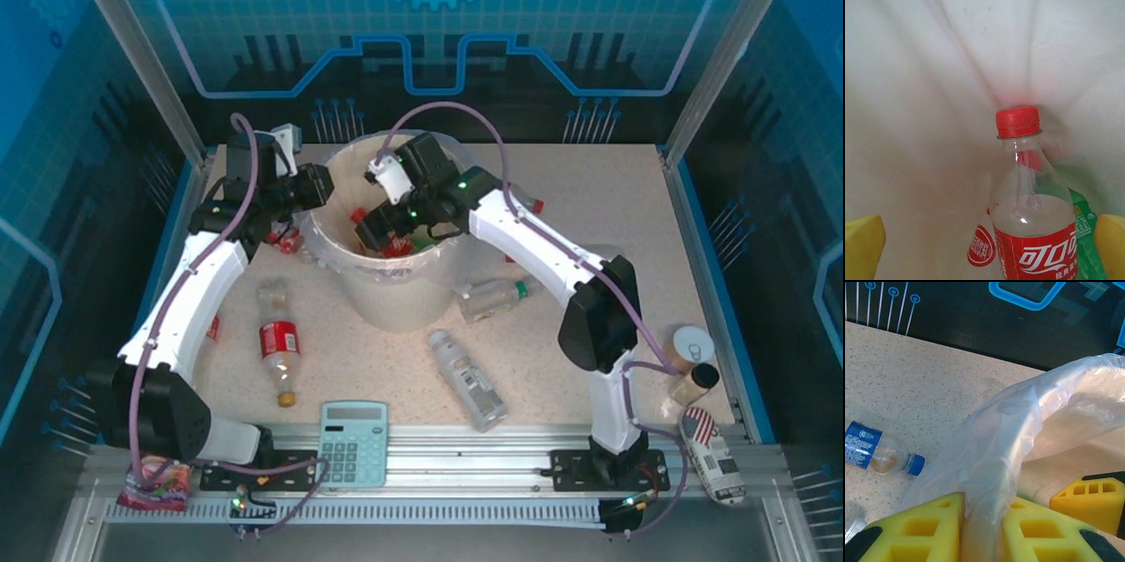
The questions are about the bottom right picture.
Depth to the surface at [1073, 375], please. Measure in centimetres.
12.5 cm
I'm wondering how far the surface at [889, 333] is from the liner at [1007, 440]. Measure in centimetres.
44.3 cm
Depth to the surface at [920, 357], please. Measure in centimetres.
45.2 cm
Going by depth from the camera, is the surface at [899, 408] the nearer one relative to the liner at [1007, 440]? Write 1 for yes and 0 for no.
0
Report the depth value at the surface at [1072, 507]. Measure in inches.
7.9 in
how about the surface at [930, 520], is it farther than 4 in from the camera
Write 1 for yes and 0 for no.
0
